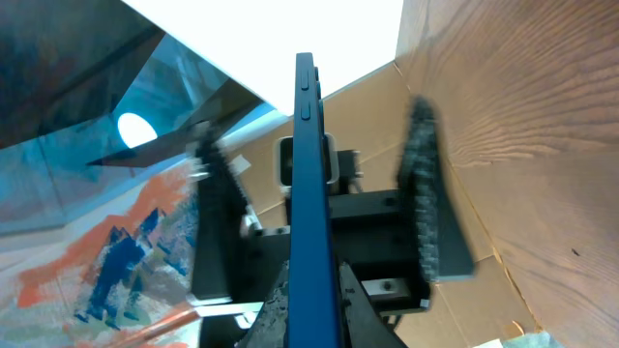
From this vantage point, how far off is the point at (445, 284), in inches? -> 34.3 in
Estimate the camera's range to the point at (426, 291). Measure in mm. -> 151 mm
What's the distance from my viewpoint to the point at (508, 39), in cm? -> 34.4 cm
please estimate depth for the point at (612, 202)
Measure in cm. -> 31.4 cm
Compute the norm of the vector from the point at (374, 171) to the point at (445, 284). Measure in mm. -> 371 mm
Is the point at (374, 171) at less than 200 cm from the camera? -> Yes
